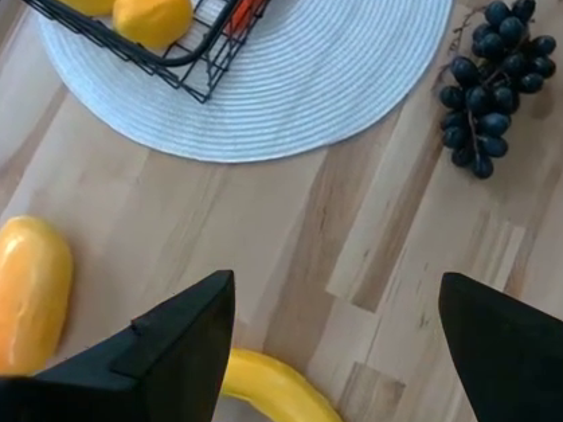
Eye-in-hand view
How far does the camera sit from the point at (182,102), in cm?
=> 37.6 cm
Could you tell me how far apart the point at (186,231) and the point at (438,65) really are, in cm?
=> 25.9 cm
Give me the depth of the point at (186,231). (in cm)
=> 36.0 cm
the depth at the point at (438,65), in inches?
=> 14.7 in
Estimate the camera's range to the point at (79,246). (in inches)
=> 14.2 in
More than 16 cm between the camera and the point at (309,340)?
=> Yes
